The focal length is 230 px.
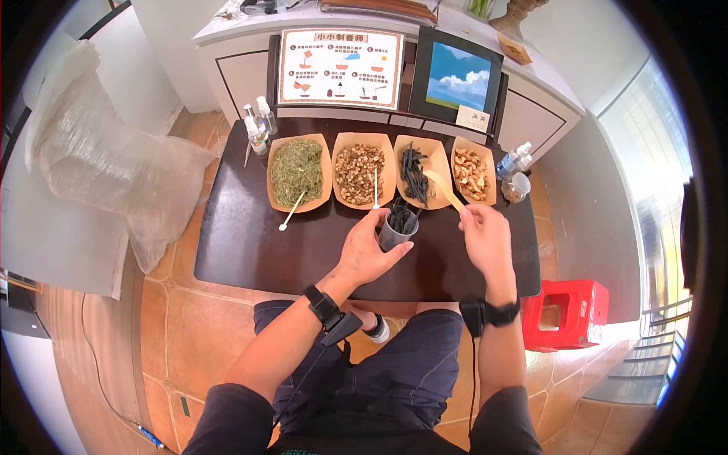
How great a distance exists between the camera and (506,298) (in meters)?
0.26

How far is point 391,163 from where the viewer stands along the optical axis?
17.28 inches

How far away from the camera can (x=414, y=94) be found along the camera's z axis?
0.47m

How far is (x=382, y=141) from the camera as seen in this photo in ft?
1.50

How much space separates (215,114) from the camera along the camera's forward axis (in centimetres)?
116.5

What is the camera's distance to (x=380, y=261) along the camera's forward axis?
35.2 cm

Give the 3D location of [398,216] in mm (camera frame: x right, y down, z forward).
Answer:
(84, -31, 359)

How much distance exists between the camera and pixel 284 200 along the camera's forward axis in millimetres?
410

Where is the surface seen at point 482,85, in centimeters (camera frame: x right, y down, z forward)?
(35.5, -39.0, 42.6)

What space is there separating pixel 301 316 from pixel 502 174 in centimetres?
52.8

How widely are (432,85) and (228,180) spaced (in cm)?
52.4

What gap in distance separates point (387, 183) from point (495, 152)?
1.234 feet

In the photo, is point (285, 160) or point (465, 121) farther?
point (465, 121)

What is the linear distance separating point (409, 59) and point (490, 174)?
0.34 meters

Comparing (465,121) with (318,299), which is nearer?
(318,299)

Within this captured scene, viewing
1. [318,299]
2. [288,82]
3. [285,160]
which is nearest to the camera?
[318,299]

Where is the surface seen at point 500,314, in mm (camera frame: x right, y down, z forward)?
(221, 110, 262)

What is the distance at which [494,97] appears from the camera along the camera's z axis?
0.44m

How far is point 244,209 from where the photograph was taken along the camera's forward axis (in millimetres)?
428

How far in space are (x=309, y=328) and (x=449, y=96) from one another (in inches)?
23.22

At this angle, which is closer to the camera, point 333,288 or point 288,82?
point 333,288

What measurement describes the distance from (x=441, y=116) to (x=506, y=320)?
0.48m

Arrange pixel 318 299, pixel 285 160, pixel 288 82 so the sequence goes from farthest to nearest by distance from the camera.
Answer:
pixel 288 82
pixel 285 160
pixel 318 299
